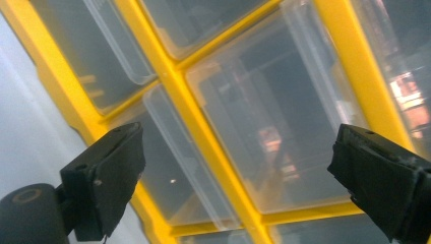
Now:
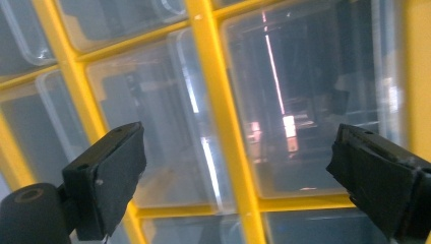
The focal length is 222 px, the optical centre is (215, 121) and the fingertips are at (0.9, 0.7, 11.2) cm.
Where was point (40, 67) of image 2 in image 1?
[143, 86]
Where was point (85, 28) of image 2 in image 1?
[173, 38]
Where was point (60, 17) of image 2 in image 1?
[154, 31]
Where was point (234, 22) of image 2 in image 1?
out of view
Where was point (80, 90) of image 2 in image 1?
[184, 99]
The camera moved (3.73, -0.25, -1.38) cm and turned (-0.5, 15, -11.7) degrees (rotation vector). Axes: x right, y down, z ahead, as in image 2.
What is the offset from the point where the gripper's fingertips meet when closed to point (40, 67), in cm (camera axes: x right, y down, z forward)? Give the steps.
In image 1: (143, 86)
Lens distortion: small
Corrected for the turn = (143, 86) rotated by (0.5, -15, 11.7) degrees = (82, 57)
Disparity in x = 82 - 40 = 42 px
Pixels from centre = 82 - 215 = -133 px
Depth = (focal length × move right - pixels from centre × move ahead) / disparity = (222 × 3.73 - (-133) × (-1.38)) / 42 = (828.06 - 183.54) / 42 = 644.52 / 42 = 15.3 cm
Right of the camera ≈ -12.2 cm
Down from the camera ≈ -3.8 cm
Offset = (right, down, depth) - fingertips = (-12.2, -3.8, 15.3) - (0.9, 0.7, 11.2) = (-13.1, -4.5, 4.1) cm
Would the fingertips close on that exact spot? no
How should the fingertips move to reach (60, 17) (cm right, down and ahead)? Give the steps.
In image 1: (154, 31)
Lens distortion: small
Corrected for the turn = (154, 31) rotated by (0.5, -15, 11.7) degrees = (108, 1)
Disparity in x = 108 - 60 = 48 px
Pixels from centre = 108 - 215 = -107 px
Depth = (focal length × move right - pixels from centre × move ahead) / disparity = (222 × 3.73 - (-107) × (-1.38)) / 48 = (828.06 - 147.66) / 48 = 680.4 / 48 = 14.2 cm
Right of the camera = (x - centre x) × depth / focal length = (60 - 215) × 14.2 / 222 = -9.9 cm
Down from the camera = (y - centre y) × depth / focal length = (17 - 121) × 14.2 / 222 = -6.7 cm
Offset = (right, down, depth) - fingertips = (-9.9, -6.7, 14.2) - (0.9, 0.7, 11.2) = (-10.8, -7.4, 3.0) cm
Would the fingertips close on that exact spot? no
